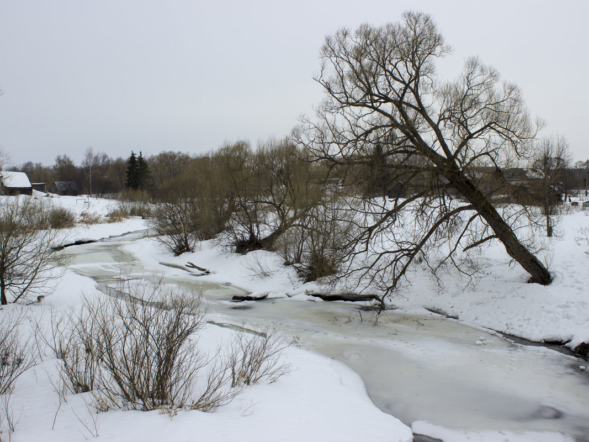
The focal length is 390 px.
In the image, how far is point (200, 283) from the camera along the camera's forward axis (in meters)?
21.5

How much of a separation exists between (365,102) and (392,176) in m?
2.80

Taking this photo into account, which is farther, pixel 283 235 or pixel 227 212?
pixel 227 212

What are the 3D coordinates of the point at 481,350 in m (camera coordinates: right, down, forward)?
(5.30, 3.68, 11.10)

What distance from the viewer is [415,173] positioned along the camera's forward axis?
13368 millimetres

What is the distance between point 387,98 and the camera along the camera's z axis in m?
13.8

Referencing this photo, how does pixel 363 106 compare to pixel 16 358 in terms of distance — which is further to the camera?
pixel 363 106

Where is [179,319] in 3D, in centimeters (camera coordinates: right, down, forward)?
(-181, 155, 617)

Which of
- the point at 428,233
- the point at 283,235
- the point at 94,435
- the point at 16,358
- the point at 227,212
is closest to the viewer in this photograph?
the point at 94,435

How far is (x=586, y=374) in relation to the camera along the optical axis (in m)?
9.30

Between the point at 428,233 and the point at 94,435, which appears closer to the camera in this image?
the point at 94,435

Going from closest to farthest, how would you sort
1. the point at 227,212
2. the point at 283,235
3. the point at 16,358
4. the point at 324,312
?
the point at 16,358, the point at 324,312, the point at 283,235, the point at 227,212

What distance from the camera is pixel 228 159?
27.6m

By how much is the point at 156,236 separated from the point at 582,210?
34962 millimetres

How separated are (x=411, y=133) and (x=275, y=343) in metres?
8.18

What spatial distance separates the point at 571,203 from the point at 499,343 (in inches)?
1290

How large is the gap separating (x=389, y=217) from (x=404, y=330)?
157 inches

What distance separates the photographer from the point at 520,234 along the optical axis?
1705 centimetres

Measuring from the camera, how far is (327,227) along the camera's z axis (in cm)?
1980

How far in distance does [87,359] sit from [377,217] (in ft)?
35.9

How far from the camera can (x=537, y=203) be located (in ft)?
45.3

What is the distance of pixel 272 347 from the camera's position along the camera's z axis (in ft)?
33.2

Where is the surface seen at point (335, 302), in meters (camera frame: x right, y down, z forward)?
(1.89, 3.71, 17.77)
